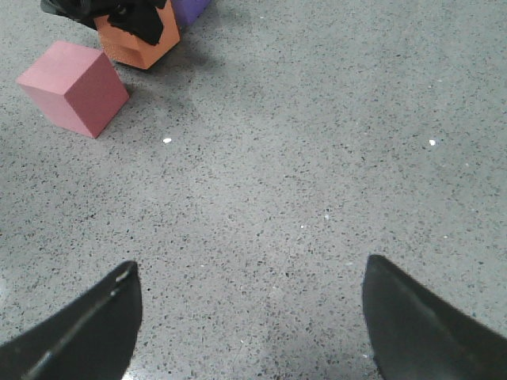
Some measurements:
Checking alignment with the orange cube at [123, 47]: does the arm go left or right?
Left

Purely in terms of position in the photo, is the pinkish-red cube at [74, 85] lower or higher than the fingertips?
Higher

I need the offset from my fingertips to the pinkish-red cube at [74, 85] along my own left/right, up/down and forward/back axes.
Left 15.7 cm, up 2.9 cm, forward 24.8 cm

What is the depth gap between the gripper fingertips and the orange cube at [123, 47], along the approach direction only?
32.5 cm

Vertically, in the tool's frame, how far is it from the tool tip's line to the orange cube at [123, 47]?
Up 5.7 cm

